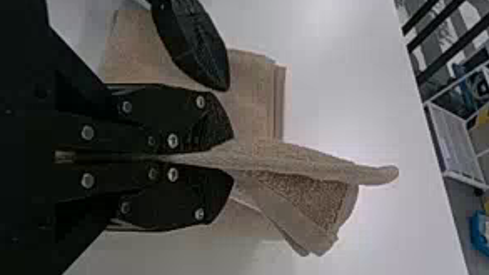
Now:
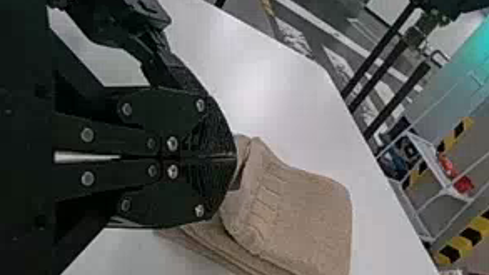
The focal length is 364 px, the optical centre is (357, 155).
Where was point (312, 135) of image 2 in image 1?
[349, 70]
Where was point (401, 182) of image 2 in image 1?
[466, 121]
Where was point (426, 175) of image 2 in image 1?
out of view
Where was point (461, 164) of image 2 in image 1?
out of view
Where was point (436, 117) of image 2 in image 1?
out of view
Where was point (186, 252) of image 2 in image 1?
hidden
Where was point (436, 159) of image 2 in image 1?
out of view
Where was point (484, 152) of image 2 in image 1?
out of view
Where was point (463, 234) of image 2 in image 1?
out of view
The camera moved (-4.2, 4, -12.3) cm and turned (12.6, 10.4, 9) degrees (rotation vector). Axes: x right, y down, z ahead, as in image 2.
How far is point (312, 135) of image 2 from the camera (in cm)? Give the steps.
In image 1: (349, 70)
Lens distortion: small
Corrected for the turn = (349, 70) rotated by (-12.6, -10.4, -9) degrees = (276, 158)
Disparity in x = 276 - 312 = -36 px
Pixels from centre = 276 - 357 = -81 px
Depth = (focal length * move right - pixels from centre * move ahead) / disparity = (364 * (-4.2) - (-81) * (-12.3)) / (-36) = (-1528.8 - 996.3) / (-36) = -2525.1 / (-36) = 70.1 cm
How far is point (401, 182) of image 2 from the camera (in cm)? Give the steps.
In image 1: (466, 121)
Lens distortion: small
Corrected for the turn = (466, 121) rotated by (-12.6, -10.4, -9) degrees = (397, 190)
Disparity in y = 190 - 182 = 8 px, too small to triangulate
Depth by eye ~ 280.0 cm
